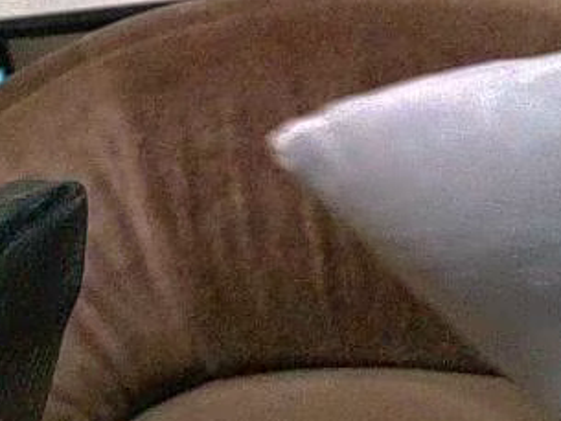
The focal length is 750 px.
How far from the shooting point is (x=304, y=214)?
2.313 ft

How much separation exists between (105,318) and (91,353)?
0.109ft

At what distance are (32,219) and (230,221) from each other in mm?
628

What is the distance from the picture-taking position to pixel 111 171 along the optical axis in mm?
693

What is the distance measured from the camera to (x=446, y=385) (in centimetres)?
72.2

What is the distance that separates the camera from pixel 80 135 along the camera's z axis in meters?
0.687

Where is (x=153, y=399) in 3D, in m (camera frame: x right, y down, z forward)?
(-0.124, 0.185, 0.751)

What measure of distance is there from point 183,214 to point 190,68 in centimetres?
14.1

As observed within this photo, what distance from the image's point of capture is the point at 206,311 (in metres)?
0.736

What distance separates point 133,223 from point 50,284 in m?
0.620

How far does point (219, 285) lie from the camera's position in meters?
0.727

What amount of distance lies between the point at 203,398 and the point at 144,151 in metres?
0.248

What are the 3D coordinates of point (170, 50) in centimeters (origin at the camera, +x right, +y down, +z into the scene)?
(-10.9, -15.8, 72.7)

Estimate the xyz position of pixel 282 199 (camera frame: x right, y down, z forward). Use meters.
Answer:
(0.002, -0.011, 0.706)

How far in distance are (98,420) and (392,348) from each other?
0.935 feet

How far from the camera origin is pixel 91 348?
689 mm

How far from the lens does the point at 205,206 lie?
0.711m

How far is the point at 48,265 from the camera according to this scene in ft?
0.290
